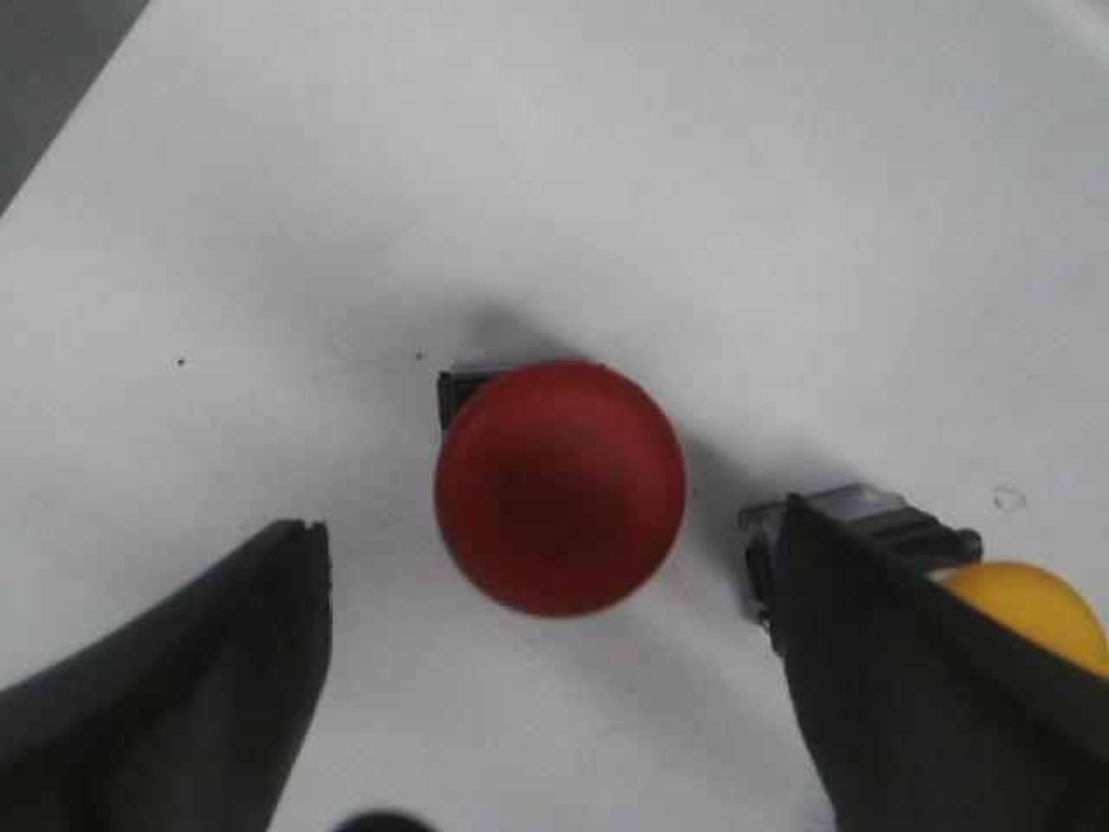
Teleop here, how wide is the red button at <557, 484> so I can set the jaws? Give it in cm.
Roughly 3.8 centimetres.
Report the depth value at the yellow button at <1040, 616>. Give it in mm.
The yellow button at <1040, 616> sits about 138 millimetres away.
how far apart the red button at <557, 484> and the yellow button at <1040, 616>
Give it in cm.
Estimated: 8.2 centimetres.
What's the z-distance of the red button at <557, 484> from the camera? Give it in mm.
Approximately 127 millimetres.
